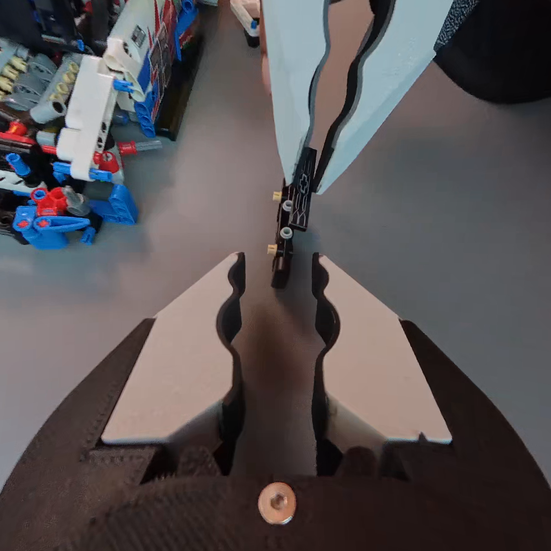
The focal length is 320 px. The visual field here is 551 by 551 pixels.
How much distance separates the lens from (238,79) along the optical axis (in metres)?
0.233

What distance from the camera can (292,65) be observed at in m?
0.116

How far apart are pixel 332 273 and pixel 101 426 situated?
84mm

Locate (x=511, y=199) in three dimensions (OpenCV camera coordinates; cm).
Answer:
(16.1, -5.1, 21.5)

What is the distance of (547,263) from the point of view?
0.643 ft

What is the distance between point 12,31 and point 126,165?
7.0 centimetres

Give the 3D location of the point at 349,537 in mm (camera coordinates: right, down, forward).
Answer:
(11, 39, 45)

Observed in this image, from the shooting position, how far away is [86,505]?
52 millimetres

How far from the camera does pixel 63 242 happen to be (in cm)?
15.4

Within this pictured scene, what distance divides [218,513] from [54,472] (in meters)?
0.032

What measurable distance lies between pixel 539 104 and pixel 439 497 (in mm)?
334

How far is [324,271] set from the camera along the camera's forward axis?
11.8cm

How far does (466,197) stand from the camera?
21.1 cm

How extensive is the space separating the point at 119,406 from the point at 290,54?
0.123 metres

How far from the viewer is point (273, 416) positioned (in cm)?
14.2

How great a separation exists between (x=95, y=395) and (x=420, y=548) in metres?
0.068

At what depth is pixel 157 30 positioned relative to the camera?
187 millimetres

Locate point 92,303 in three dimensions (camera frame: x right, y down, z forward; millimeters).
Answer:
(-89, 14, 155)
